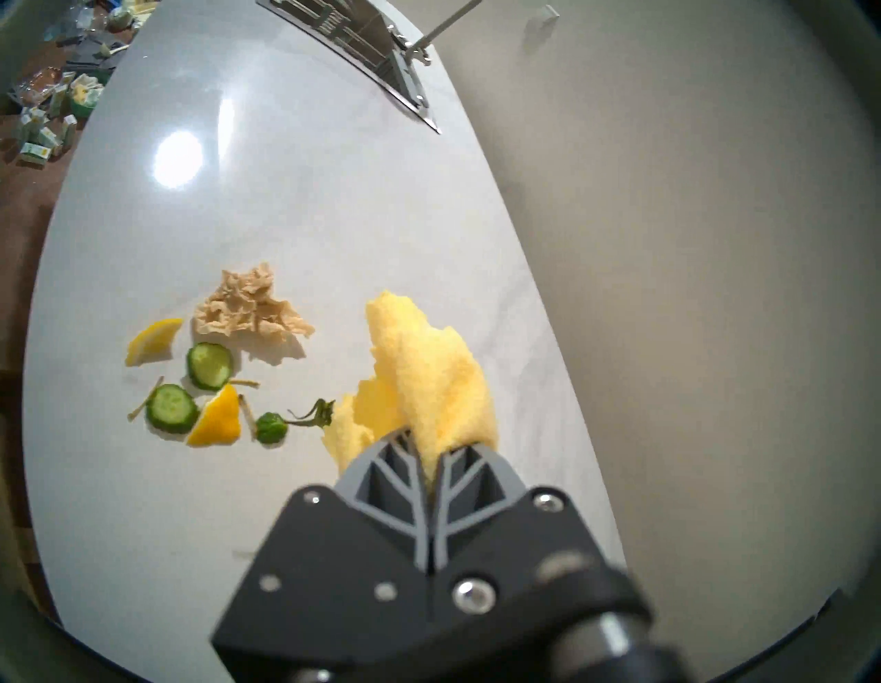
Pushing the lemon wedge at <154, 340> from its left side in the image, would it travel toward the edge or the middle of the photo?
The middle
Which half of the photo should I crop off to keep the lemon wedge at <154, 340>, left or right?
Right
